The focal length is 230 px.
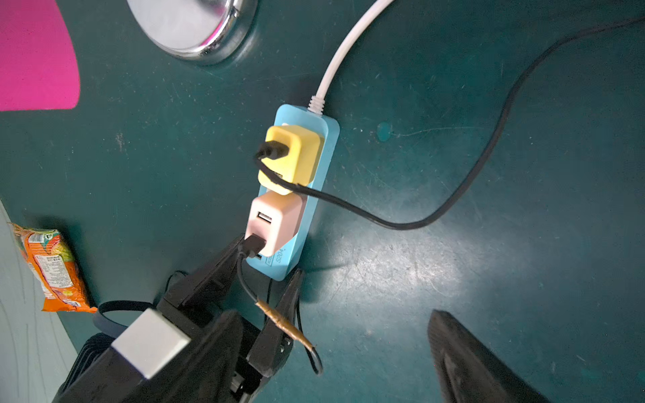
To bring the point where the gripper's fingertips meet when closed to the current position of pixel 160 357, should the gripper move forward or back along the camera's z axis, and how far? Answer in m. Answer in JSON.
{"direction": "forward", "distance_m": 0.052}

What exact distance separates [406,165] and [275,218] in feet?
0.397

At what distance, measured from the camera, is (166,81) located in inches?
10.38

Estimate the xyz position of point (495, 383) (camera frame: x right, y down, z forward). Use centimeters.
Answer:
(4.6, 4.7, 6.1)

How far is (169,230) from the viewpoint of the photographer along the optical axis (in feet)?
1.035

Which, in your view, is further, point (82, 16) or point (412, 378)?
point (82, 16)

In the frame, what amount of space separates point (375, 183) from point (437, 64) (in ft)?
0.331

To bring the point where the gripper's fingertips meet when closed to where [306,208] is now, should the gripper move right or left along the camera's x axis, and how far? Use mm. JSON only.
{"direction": "left", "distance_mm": 19}

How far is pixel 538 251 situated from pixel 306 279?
21.6 cm

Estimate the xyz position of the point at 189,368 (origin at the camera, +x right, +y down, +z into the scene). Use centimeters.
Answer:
(-4.4, 5.1, 7.2)

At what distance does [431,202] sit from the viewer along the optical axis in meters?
0.202

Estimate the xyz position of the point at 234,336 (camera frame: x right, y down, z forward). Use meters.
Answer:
(-0.037, 0.052, 0.091)

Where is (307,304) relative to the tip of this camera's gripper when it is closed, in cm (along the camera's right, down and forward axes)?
(-2.3, 6.7, 17.3)

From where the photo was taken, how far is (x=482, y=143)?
0.180 meters

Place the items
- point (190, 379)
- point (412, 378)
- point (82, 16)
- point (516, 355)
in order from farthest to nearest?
point (82, 16) > point (412, 378) > point (516, 355) > point (190, 379)

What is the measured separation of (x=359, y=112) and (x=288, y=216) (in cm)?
10.7

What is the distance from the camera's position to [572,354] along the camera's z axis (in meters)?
0.193

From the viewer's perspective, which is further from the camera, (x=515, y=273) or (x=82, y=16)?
(x=82, y=16)

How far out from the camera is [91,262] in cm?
39.6

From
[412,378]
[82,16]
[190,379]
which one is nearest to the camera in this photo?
[190,379]

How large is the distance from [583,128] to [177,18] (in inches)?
13.56

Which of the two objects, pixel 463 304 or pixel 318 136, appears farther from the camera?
pixel 463 304

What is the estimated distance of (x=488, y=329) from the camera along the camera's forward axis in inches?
8.29

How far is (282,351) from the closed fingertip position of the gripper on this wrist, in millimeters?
124

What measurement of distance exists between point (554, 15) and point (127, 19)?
408 mm

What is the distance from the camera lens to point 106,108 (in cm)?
30.3

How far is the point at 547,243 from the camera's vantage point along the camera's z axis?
182 mm
